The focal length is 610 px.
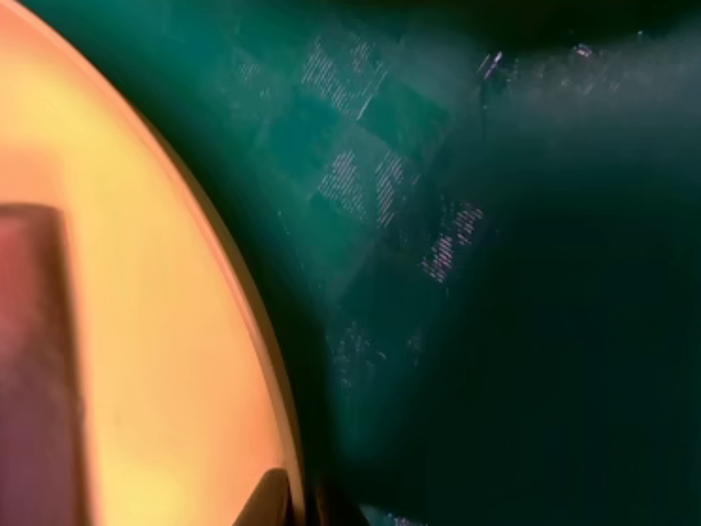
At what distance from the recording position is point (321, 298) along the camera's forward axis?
0.332 feet

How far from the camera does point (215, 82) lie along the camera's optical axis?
103 millimetres

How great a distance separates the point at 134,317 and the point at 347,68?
58 millimetres

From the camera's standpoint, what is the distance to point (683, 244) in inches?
3.36

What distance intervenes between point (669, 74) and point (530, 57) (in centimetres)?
1.8

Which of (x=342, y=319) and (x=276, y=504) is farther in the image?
(x=342, y=319)

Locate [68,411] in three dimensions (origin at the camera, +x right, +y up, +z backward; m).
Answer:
(-0.056, -0.030, -0.116)

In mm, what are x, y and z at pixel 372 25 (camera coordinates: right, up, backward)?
(3, 36, -94)

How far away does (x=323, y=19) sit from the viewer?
96 mm

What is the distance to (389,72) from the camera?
0.094 m

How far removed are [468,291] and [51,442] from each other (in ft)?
0.278

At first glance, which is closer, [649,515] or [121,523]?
[649,515]

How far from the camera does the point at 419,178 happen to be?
0.310ft

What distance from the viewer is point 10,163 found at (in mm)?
115

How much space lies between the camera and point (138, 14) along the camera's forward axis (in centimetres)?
10.6

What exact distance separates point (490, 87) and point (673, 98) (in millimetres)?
23

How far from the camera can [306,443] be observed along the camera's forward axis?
0.104 meters

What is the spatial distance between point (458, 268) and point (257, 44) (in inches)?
1.92

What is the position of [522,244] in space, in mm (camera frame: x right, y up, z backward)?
(25, 3, -91)

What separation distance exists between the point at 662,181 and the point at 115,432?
10.1 centimetres
